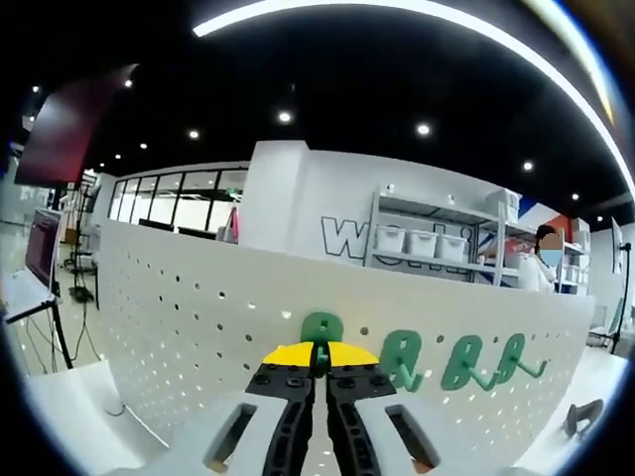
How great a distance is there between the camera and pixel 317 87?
199.3 centimetres

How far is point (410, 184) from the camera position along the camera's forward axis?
249.6 cm

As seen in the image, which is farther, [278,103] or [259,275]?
[278,103]

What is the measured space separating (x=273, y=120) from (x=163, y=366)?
334.4cm

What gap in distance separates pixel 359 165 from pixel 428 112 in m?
1.175

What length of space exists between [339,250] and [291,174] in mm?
1115

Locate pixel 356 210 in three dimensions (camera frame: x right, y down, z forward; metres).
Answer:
(0.445, -0.432, 2.562)

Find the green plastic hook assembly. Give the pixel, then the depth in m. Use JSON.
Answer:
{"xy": [319, 331], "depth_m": 0.122}

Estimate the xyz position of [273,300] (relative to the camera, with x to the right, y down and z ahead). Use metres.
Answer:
(-0.031, 0.036, 0.130)

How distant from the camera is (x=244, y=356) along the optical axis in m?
0.132

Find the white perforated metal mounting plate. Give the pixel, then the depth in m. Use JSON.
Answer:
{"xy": [179, 307], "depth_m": 0.146}

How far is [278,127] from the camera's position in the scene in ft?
9.436

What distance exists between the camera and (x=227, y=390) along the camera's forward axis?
5.24 inches

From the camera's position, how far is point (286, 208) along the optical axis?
242.7 cm

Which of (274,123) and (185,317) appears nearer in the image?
(185,317)

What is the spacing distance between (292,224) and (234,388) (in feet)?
8.075

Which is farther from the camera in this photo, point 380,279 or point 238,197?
point 238,197

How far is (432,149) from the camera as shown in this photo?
95.41 inches

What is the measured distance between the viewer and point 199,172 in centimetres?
359.5
